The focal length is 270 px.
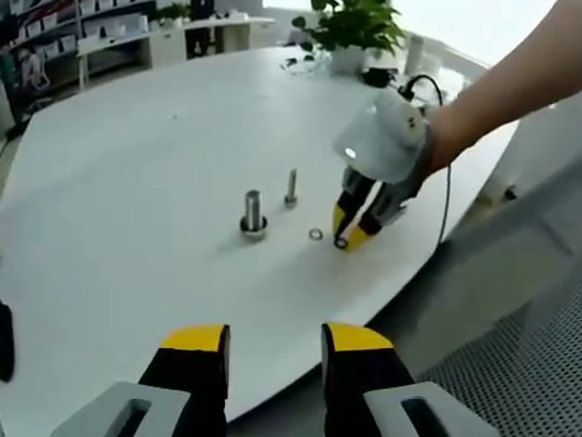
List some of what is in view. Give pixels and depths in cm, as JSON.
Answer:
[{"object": "large threaded stud", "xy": [253, 212], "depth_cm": 31.8}, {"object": "potted plant", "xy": [353, 22], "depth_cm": 74.4}, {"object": "thinner stud", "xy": [291, 188], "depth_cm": 37.8}]

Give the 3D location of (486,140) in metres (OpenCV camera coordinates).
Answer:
(0.644, -0.242, 0.684)

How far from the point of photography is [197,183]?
41.5cm

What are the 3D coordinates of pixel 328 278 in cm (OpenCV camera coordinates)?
(4.6, 7.3, 31.7)

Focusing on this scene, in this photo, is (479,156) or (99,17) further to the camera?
(99,17)

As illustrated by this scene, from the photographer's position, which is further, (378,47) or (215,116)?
(378,47)

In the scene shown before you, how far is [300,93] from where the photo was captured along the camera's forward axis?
72.8 centimetres

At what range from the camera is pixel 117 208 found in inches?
14.18

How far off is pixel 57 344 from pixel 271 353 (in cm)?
25.8

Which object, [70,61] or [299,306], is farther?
[70,61]

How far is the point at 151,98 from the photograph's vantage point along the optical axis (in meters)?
0.670

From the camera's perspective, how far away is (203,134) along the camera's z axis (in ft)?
1.729

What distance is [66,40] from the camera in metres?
2.597

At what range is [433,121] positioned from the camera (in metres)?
0.239

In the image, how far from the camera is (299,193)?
0.418m

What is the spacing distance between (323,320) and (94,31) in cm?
548.8

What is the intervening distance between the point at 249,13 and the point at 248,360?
507.3cm

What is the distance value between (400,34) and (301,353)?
110.3 cm
